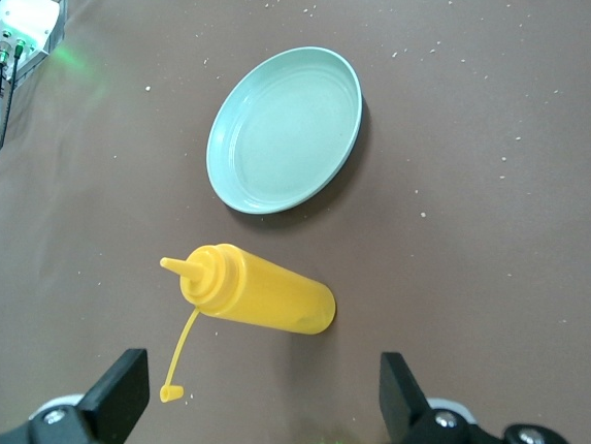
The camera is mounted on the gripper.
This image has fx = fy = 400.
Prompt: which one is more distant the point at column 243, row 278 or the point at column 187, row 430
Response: the point at column 187, row 430

